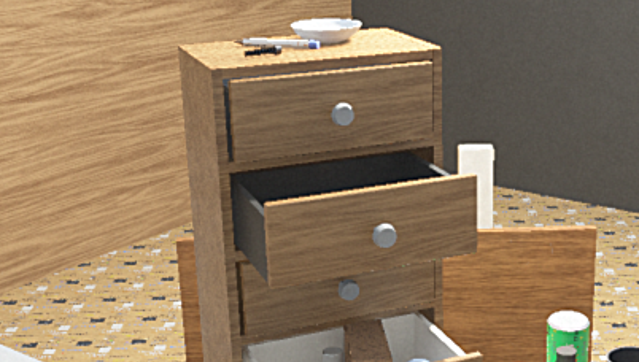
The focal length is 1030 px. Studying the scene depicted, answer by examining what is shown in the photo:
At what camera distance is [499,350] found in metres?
2.03

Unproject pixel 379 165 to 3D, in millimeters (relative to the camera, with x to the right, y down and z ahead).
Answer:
(81, -20, 1386)

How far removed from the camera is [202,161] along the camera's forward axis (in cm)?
134.0

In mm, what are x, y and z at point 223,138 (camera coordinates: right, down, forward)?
(-115, -51, 1250)

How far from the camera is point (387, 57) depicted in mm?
1292

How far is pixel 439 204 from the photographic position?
1.21 metres

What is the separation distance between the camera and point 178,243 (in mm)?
1982

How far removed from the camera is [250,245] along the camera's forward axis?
124.6cm

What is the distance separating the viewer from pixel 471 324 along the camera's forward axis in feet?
6.60

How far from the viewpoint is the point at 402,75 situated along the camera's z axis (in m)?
1.29

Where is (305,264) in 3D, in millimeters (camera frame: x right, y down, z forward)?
(-15, 95, 1177)

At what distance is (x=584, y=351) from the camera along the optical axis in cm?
159.6
